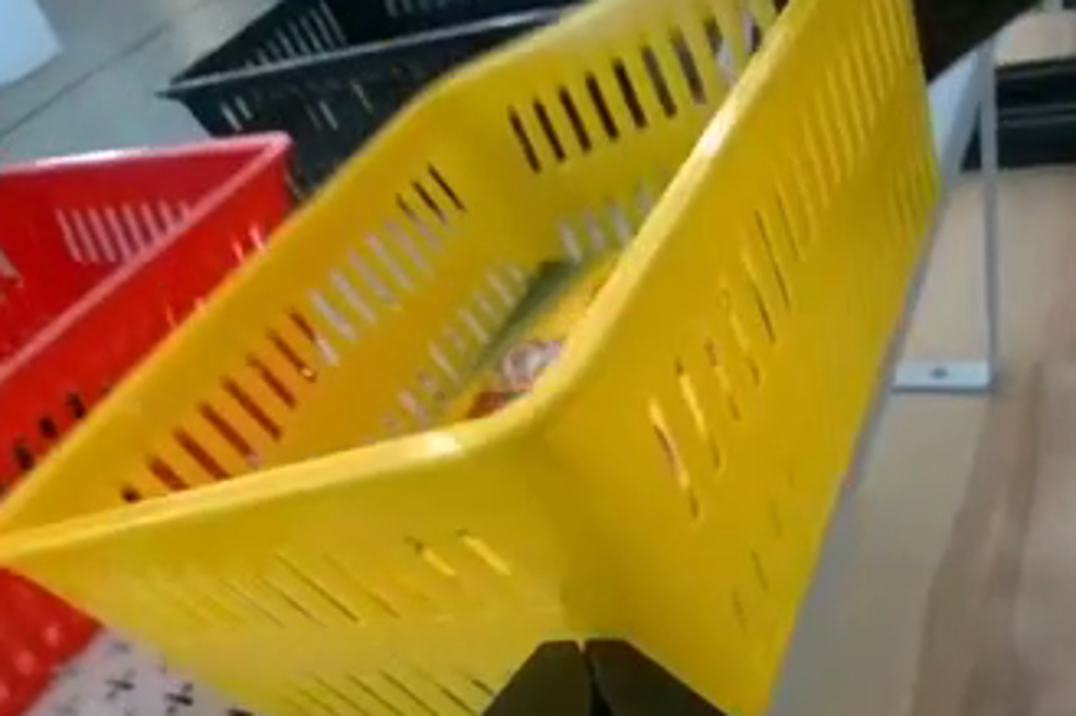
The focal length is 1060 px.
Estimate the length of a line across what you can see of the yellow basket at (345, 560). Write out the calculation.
Physical span ≈ 15.5 cm
Edge pixels: (268, 715), (920, 82)
Span in the image = sqrt((920 - 268)^2 + (715 - 82)^2) = 909 px
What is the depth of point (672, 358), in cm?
11.7
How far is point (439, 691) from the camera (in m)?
0.14
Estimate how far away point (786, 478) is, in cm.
14.6
